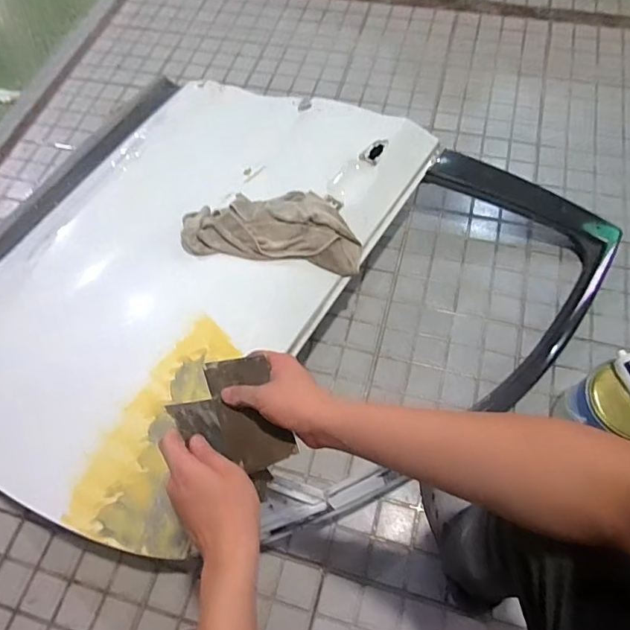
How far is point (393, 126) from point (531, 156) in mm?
575

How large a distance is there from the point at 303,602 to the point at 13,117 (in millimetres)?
1963

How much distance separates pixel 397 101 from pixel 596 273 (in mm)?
871

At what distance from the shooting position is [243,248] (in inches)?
39.98

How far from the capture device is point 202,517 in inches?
16.42

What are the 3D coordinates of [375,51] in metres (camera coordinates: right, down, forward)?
(0.225, -0.974, 1.846)

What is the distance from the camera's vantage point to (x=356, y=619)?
0.853 metres

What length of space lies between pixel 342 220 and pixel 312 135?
0.946ft

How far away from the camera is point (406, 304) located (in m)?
1.207

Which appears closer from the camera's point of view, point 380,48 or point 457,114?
point 457,114

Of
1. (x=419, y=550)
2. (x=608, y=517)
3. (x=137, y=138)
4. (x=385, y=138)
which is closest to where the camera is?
(x=608, y=517)

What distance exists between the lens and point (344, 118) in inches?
48.37

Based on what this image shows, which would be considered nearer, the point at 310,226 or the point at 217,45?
the point at 310,226

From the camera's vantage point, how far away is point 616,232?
4.387 feet

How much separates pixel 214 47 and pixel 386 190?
1.166 metres

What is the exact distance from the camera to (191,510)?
1.379ft

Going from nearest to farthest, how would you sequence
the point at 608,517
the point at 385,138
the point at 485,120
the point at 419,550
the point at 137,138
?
the point at 608,517, the point at 419,550, the point at 385,138, the point at 137,138, the point at 485,120

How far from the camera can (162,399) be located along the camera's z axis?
34.41 inches

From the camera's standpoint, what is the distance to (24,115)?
1803 millimetres

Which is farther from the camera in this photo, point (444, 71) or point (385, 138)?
point (444, 71)

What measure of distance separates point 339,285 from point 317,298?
6.4cm

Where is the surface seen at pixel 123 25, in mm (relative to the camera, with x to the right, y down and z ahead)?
(-772, -1159, 2006)

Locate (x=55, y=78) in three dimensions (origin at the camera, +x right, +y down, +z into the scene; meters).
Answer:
(-1.010, -0.912, 1.915)
